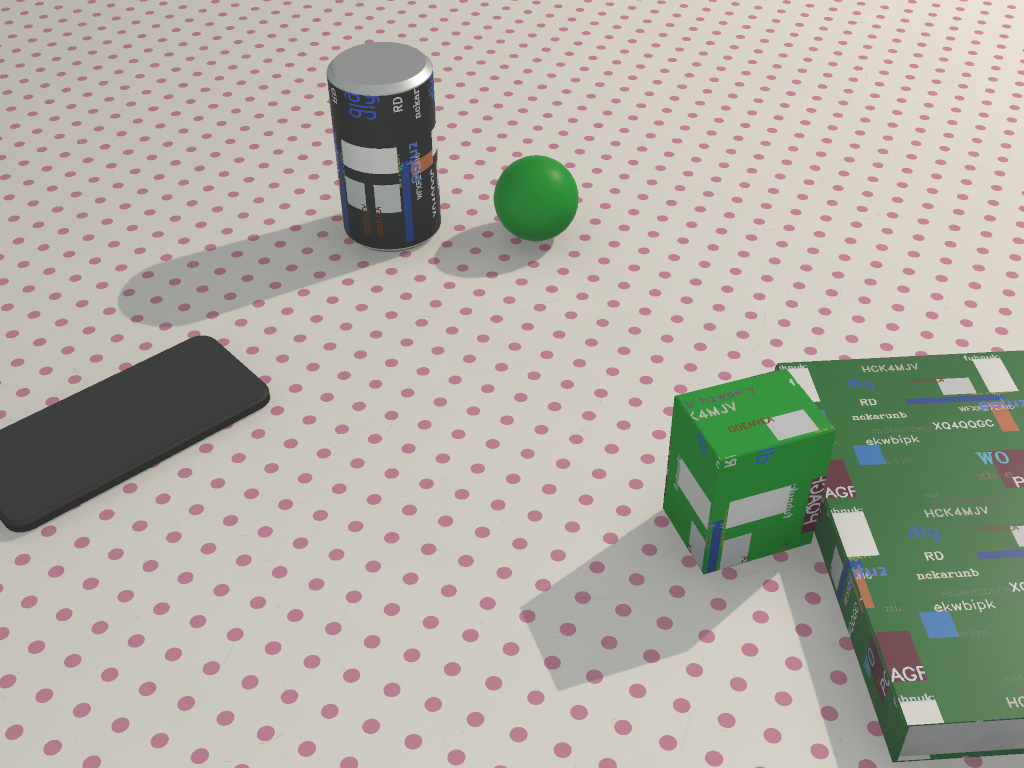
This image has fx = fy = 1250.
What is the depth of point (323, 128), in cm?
95.9
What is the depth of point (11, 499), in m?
0.654
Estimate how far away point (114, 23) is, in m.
1.100
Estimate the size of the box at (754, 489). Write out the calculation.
Physical size ≈ 9.2 cm
Opposite edges: (728, 382), (771, 554)
Size in the image = √((771 - 728)² + (554 - 382)²) = 177 px
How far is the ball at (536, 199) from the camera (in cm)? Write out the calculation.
Physical size ≈ 5.5 cm
Opposite edges: (536, 155), (536, 240)
Size in the image = 240 - 155 = 85 px
Distance = focal length × physical size / size in the image = 1250 × 5.5 / 85 = 80.9 cm
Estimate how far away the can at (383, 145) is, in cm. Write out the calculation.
Physical size ≈ 13.3 cm
Opposite edges: (378, 42), (389, 251)
Size in the image = √((389 - 378)² + (251 - 42)²) = 209 px
Distance = focal length × physical size / size in the image = 1250 × 13.3 / 209 = 79.5 cm
